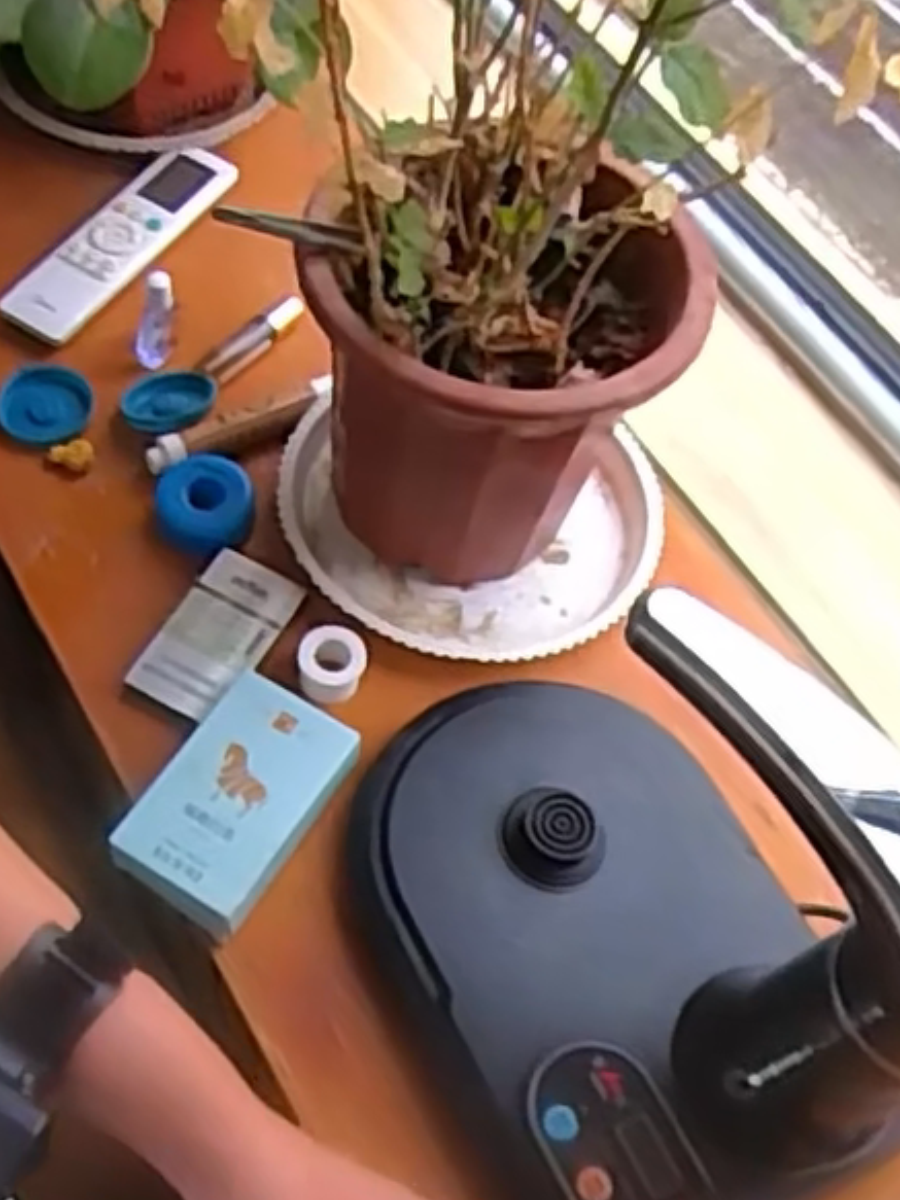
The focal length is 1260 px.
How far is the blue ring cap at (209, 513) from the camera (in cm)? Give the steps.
Edge pixels: (203, 453), (203, 559)
True span ≈ 6.0 cm
Apparent span = 559 - 453 = 106 px
Depth = focal length × true span / apparent span = 1260 × 6.0 / 106 = 71.3 cm
